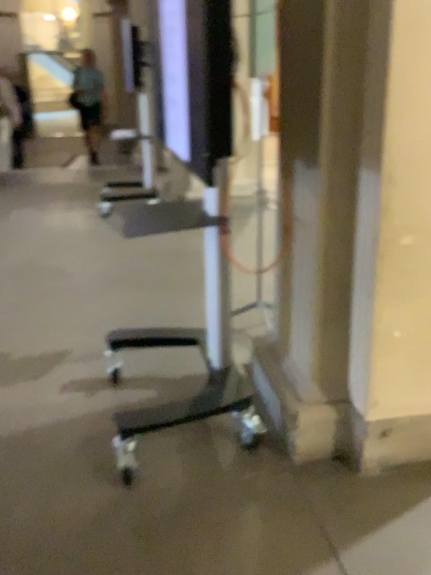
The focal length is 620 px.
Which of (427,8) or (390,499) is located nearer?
(427,8)

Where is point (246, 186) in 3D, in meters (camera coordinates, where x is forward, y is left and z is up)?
(3.13, -0.16, 0.51)

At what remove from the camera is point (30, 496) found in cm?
226

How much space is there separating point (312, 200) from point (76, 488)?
1.34 m

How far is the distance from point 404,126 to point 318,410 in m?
1.12

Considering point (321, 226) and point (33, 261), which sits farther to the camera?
point (33, 261)

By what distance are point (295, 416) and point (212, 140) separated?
46.0 inches

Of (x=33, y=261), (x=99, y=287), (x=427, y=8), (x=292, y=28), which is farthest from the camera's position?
(x=33, y=261)

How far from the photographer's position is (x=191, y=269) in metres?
4.54

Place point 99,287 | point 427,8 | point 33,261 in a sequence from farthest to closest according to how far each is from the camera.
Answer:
point 33,261 → point 99,287 → point 427,8

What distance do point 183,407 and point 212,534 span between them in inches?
20.5

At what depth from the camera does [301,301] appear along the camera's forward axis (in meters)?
2.41

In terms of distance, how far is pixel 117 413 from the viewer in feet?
8.59

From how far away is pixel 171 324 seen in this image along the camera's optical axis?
3.71 m

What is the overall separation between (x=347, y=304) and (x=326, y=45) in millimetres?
925

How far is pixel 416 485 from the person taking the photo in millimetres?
2279

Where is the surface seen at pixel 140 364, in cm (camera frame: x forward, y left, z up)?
(324, 39, -40)

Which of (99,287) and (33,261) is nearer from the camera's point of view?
(99,287)

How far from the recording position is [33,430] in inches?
104

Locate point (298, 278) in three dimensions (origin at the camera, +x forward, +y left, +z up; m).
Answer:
(2.40, -0.32, 0.04)

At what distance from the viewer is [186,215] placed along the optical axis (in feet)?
9.01

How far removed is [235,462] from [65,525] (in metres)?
0.66

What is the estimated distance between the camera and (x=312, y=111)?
2177 mm
